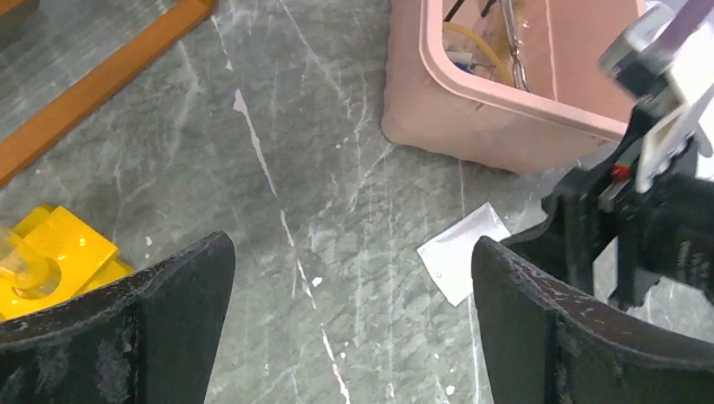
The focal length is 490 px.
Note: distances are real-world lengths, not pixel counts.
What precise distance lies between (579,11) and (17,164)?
509mm

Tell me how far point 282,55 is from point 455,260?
245 mm

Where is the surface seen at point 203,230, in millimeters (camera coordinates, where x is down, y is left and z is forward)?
(21, 117, 375)

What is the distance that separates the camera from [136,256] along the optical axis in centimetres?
35.4

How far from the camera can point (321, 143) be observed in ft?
1.413

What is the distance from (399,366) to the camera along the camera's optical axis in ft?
1.292

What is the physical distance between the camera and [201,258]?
0.122 metres

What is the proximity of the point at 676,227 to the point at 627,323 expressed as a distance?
0.620 feet

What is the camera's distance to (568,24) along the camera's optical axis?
0.496 metres

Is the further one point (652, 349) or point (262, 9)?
point (262, 9)

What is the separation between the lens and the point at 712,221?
0.225 metres

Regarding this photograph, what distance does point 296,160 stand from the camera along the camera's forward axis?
1.371ft

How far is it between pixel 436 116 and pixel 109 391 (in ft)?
1.070

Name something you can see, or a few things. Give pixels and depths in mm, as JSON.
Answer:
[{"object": "yellow holder", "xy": [43, 262], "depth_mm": 243}, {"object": "table", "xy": [350, 262], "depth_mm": 406}]

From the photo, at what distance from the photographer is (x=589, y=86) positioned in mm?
449

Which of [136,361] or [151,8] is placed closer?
[136,361]

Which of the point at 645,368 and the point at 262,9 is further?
the point at 262,9

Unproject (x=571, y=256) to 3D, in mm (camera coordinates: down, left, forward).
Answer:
(28, -113, 254)
